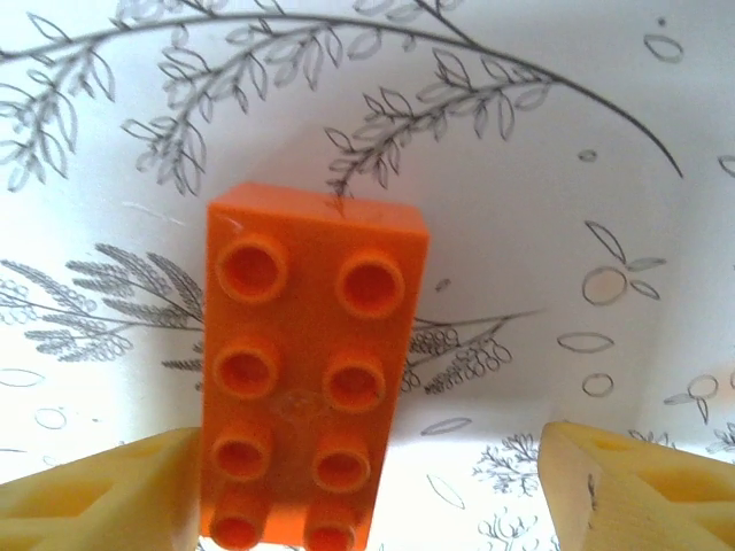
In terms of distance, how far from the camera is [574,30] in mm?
71

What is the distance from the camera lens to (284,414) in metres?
0.077

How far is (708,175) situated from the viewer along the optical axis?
0.079 metres

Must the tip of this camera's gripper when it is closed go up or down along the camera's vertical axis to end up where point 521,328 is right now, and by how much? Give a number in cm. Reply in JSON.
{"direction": "up", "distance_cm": 2.5}

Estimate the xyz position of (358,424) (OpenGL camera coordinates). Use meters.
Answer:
(-0.002, -0.026, -0.077)

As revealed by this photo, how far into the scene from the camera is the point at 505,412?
96 millimetres

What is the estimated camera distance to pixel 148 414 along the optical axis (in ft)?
0.312

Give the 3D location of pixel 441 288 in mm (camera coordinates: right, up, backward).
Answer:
(14, -3, -86)

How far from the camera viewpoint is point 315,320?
7.0 cm

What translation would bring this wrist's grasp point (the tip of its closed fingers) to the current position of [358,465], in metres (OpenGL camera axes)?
(-0.003, 0.001, 0.013)

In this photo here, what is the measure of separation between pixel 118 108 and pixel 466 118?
5.8 centimetres

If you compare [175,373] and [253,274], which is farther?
[175,373]

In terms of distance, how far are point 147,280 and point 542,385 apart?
0.082m

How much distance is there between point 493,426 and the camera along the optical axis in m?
0.097

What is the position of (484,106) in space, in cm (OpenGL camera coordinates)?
(1.9, 2.8, -7.5)

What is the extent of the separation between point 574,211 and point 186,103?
7.0 cm

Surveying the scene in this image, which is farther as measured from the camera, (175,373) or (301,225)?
(175,373)

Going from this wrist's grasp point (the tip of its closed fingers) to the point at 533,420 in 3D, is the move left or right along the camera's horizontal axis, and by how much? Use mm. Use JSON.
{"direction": "right", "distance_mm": 34}

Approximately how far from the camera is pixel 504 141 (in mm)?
77

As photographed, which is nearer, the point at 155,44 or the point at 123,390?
the point at 155,44

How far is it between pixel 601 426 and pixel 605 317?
27 mm

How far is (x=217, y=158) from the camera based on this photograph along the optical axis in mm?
77

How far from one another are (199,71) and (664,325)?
9.9cm

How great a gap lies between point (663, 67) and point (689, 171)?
0.019m

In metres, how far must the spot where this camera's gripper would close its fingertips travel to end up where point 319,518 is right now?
0.018
